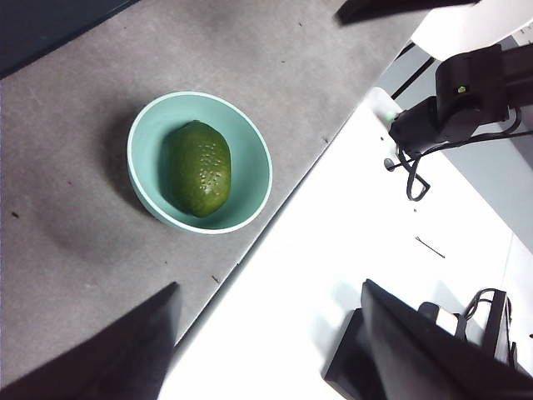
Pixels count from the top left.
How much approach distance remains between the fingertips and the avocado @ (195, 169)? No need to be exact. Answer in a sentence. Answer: The fingertips would come level with the avocado @ (195, 169) after a forward move of 0.18 metres.
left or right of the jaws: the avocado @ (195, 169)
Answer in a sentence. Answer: To bring the tool in line with the avocado @ (195, 169), nudge it left.
